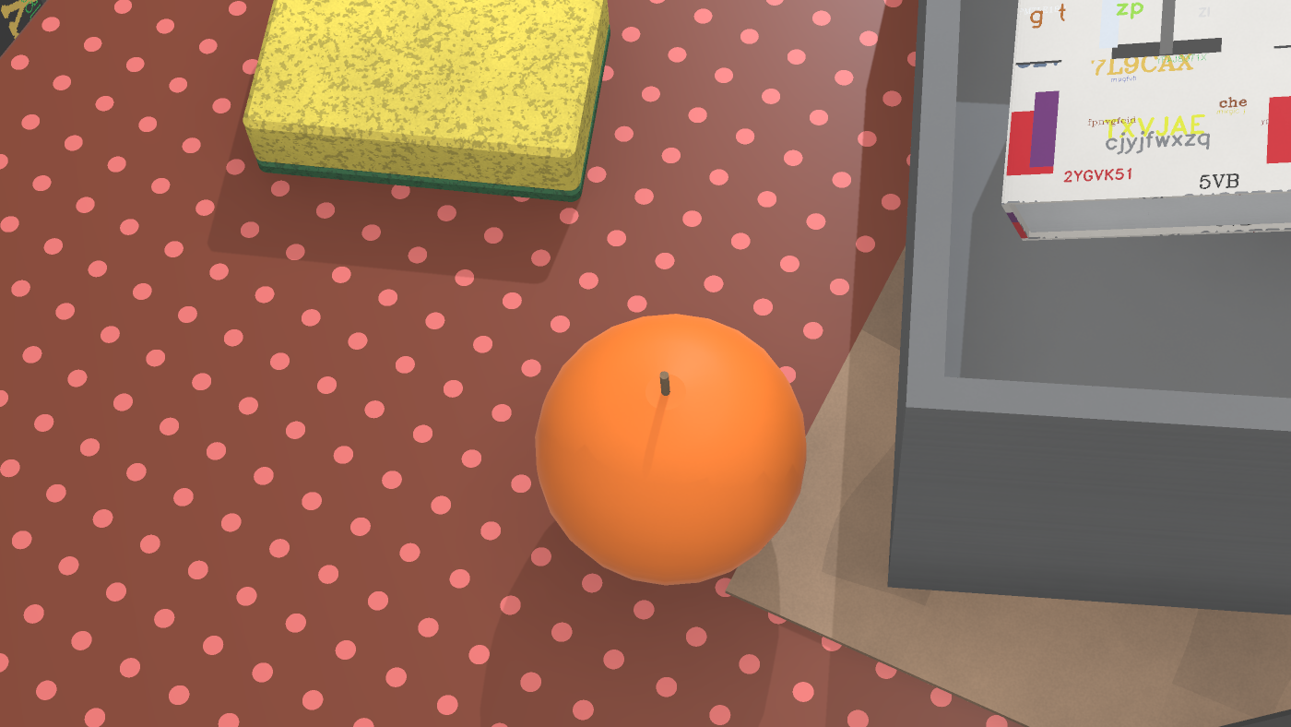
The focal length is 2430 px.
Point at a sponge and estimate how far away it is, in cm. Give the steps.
Pixel: (432, 93)
Endpoints: (256, 69), (597, 102)
Apparent span = √((597 - 256)² + (102 - 69)²) = 343 px
Actual span ≈ 11.2 cm
Distance = focal length × actual span / apparent span = 2430 × 11.2 / 343 = 79.3 cm
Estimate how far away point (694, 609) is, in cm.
73.0
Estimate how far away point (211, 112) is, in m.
0.822
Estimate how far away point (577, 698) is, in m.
0.718
